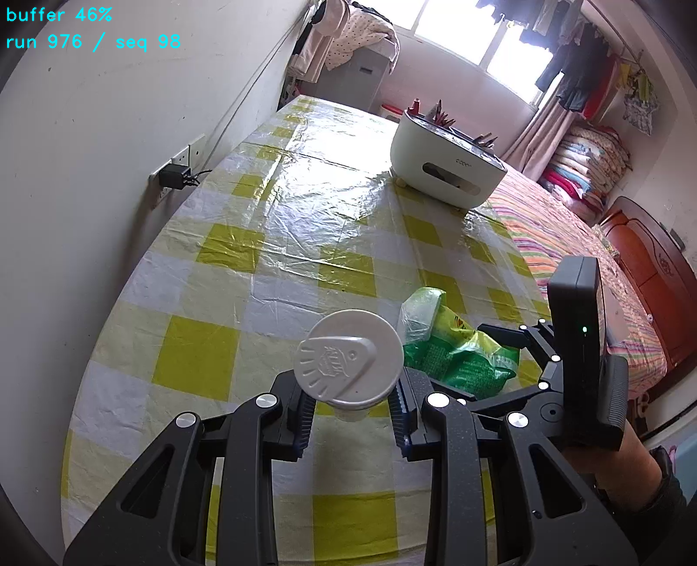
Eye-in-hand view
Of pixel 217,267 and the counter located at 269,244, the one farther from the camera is the counter located at 269,244.
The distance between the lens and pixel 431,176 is 0.40 m.
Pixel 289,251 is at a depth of 0.25 m.
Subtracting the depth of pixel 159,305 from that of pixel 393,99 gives 1.87 m.
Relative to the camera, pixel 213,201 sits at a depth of 0.26 m.
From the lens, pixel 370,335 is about 0.09 m away.
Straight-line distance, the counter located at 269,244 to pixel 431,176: 0.29 m.
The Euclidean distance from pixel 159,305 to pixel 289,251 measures 0.13 m.
